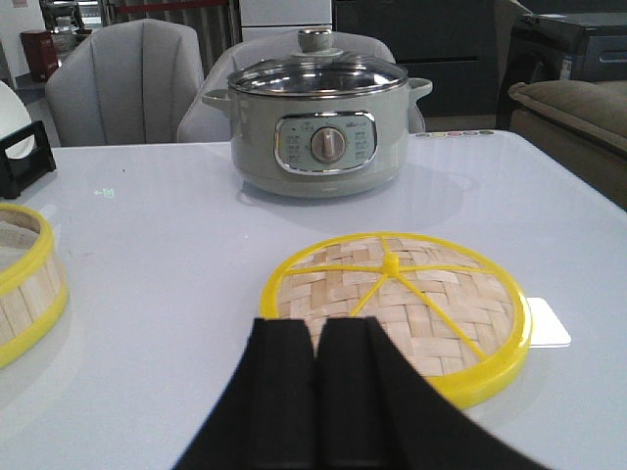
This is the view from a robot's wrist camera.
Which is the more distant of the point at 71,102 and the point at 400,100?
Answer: the point at 71,102
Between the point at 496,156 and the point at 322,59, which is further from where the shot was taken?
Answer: the point at 496,156
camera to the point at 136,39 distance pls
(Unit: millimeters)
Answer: approx. 1471 mm
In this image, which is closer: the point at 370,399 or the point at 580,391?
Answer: the point at 370,399
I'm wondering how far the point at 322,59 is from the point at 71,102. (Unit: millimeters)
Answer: approx. 1111 mm
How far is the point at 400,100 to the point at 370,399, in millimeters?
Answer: approx. 553 mm
